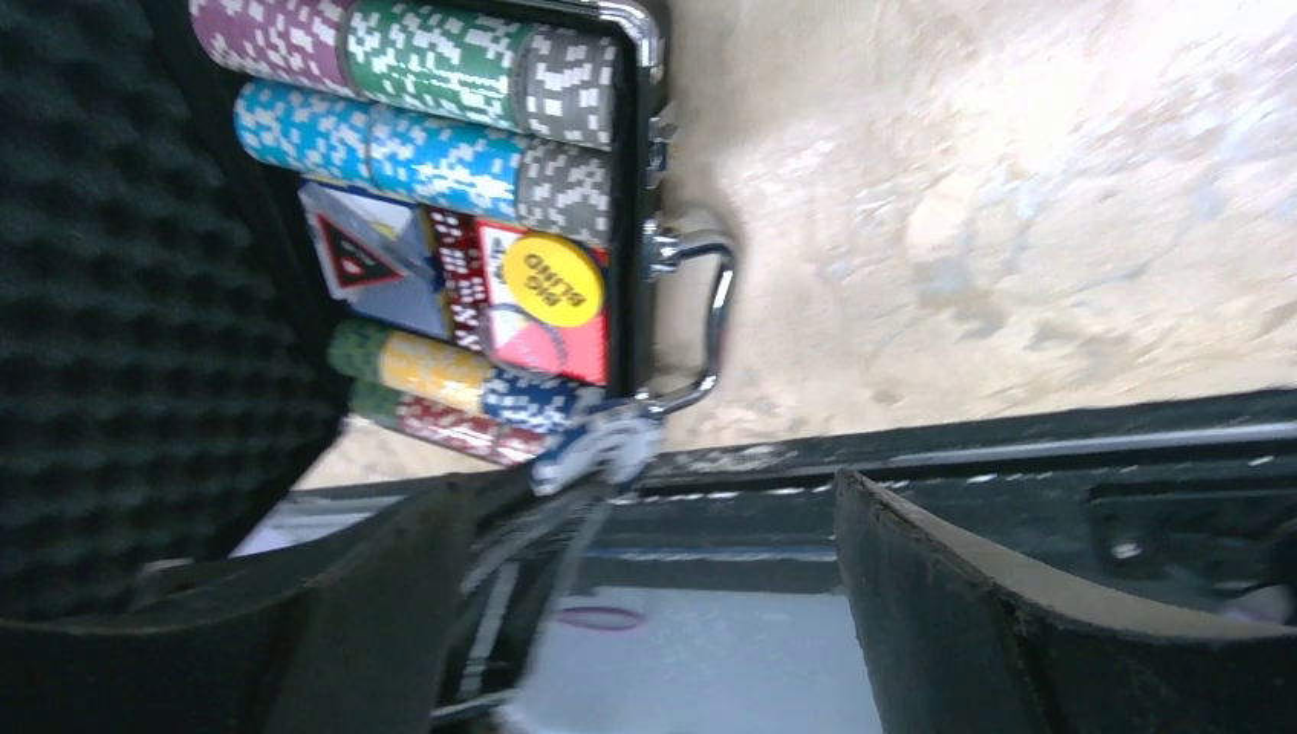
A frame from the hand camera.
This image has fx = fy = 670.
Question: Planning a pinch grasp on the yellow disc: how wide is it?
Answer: 0.049 meters.

